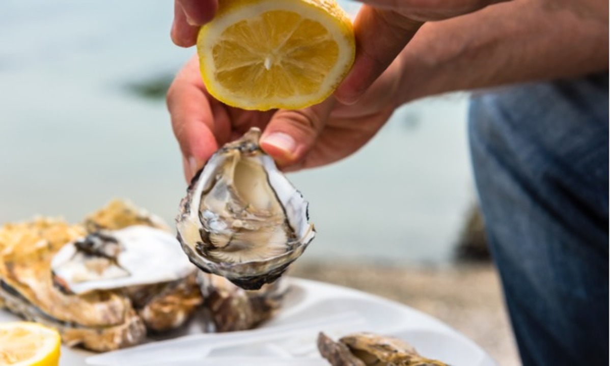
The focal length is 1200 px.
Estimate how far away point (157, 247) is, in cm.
73.2
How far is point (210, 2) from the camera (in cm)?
50.7
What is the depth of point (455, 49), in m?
0.747
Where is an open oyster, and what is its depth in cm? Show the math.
Pixel: (244, 216)
Endpoints: (230, 143), (256, 288)
Size in pixels = sqrt((256 - 230)**2 + (288 - 143)**2) = 147 px
True size ~ 7.2 cm
Depth = focal length * true size / size in pixels = 1200 * 7.2 / 147 = 58.8 cm
